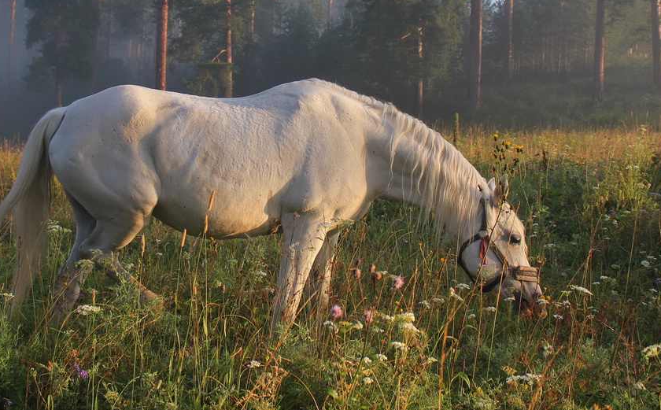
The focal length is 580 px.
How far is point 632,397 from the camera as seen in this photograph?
2.96 metres

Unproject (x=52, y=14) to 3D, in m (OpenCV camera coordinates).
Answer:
(-14.54, -9.95, 28.61)

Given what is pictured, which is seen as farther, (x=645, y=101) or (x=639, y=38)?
(x=639, y=38)

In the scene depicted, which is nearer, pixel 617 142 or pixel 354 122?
pixel 354 122

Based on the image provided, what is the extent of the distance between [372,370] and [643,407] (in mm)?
1284

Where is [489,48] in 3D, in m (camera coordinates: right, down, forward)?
(9.10, -9.05, 33.98)

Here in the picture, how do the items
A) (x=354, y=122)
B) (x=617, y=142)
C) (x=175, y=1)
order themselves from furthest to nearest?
(x=175, y=1)
(x=617, y=142)
(x=354, y=122)

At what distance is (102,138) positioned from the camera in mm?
3523

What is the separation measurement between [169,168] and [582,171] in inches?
220

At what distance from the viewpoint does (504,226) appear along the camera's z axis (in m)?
4.11

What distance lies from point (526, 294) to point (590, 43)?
116 feet

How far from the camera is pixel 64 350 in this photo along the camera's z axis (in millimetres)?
2678

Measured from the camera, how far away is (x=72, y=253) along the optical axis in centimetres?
385

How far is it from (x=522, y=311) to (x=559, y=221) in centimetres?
263

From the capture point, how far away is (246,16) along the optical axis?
1111 inches

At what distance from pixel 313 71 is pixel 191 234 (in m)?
29.7

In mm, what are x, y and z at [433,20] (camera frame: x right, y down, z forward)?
(4244, -7727, 24315)

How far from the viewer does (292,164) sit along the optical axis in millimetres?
3797

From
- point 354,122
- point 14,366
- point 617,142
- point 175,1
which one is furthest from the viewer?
point 175,1

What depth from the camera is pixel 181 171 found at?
11.8ft

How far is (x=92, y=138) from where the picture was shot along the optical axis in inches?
139

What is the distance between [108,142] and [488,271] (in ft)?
8.56

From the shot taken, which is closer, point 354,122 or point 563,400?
point 563,400
